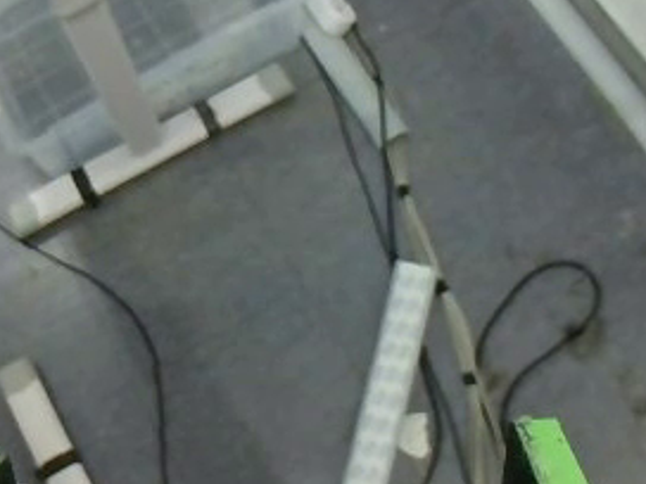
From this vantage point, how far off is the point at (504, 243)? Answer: ~1.30 meters
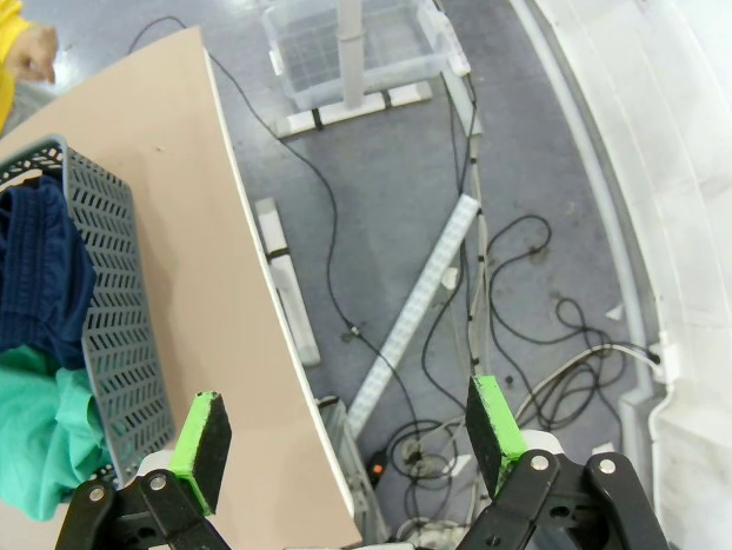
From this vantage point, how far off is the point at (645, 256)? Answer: ~1.17 meters
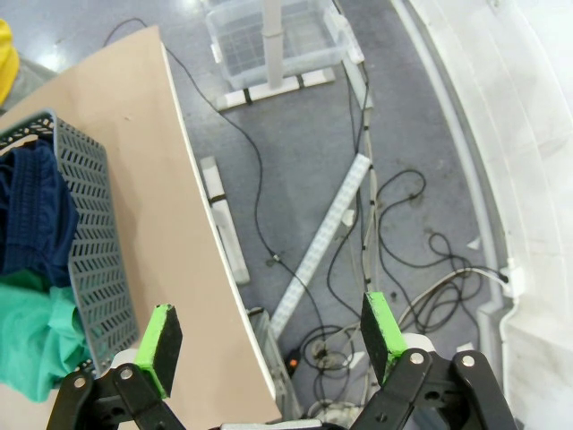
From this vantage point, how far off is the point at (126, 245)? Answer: ~0.39 meters
